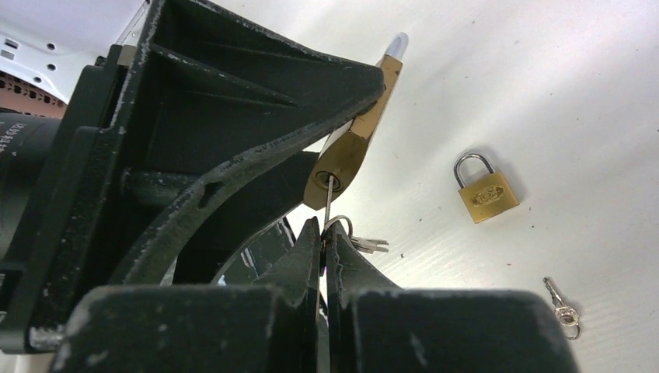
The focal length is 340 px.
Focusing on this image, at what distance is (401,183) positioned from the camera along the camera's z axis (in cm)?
32.2

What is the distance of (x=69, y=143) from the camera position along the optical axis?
0.324ft

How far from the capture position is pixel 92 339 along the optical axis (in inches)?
1.22

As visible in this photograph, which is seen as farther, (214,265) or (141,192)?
(214,265)

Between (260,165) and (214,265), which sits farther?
(214,265)

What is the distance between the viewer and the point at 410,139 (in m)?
0.322

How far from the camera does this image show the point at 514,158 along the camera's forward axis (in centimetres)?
27.4

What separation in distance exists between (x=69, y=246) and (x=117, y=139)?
0.027m

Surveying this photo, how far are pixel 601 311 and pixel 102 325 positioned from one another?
0.305 meters

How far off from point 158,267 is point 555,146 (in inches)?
11.30

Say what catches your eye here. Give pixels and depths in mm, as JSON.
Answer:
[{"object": "key", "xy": [328, 198], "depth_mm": 154}, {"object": "smaller padlock", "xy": [485, 195], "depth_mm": 273}]

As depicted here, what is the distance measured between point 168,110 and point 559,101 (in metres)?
0.284

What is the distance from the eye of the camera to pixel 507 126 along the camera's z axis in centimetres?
27.9

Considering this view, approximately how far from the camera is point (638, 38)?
24.2cm

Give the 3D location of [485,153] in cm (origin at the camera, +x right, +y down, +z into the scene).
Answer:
(13.5, -2.9, 28.6)

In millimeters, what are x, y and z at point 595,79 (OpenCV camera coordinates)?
(203, -82, 252)

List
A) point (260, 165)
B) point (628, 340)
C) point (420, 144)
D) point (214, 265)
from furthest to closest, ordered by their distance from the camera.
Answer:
point (420, 144) > point (628, 340) > point (214, 265) > point (260, 165)

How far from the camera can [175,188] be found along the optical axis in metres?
0.086
